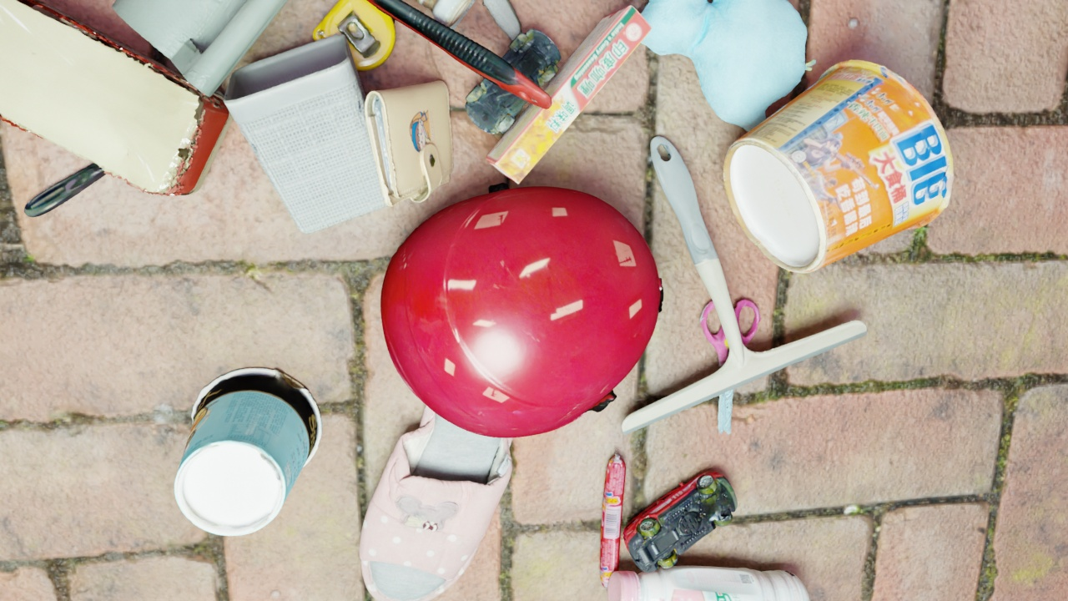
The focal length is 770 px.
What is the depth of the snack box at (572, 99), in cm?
61.1
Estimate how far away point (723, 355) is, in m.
0.717
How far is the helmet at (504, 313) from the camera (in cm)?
59.6
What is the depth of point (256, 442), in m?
0.564
